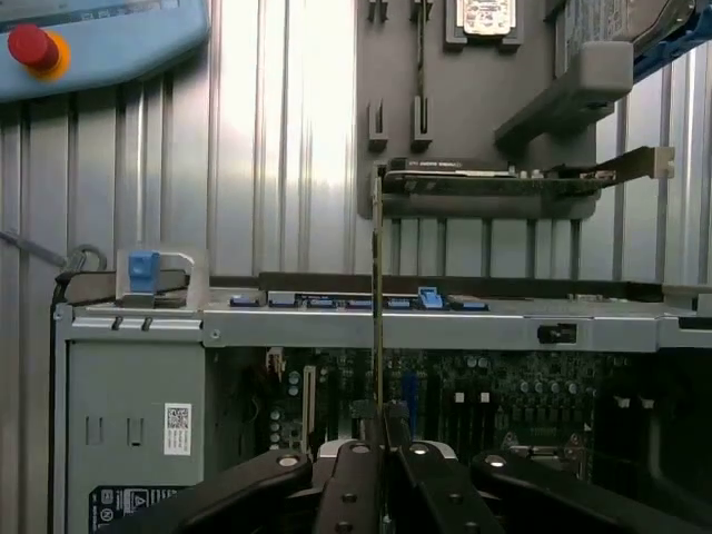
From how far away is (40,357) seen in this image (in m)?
0.369

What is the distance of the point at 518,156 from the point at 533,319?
0.206 m

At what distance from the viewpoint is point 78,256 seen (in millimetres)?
368

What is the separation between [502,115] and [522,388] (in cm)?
23.1

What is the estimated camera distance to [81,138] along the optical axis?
369mm

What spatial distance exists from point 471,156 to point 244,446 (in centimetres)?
29.1

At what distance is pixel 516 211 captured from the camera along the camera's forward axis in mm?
382

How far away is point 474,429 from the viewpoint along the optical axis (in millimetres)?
365

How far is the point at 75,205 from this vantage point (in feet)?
1.213

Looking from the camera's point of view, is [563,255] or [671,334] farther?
[563,255]

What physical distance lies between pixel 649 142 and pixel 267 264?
1.166 ft

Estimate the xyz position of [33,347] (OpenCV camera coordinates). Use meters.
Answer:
(-0.273, 0.064, 0.369)

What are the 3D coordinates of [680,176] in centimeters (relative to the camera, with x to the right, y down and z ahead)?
(29.2, -8.6, 38.9)

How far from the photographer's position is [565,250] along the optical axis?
0.387 meters

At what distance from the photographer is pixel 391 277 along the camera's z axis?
0.363 meters

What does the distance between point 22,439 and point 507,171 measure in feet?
1.469

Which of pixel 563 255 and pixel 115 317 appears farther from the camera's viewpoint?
pixel 563 255

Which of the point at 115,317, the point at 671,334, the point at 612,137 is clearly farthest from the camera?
the point at 612,137

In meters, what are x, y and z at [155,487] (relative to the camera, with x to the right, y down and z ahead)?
(-0.099, 0.107, 0.215)

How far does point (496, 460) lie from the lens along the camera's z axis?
0.328ft

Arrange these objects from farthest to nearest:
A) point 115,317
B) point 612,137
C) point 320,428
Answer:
point 612,137 → point 320,428 → point 115,317

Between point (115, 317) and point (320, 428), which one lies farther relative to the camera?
point (320, 428)

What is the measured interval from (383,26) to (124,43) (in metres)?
0.207
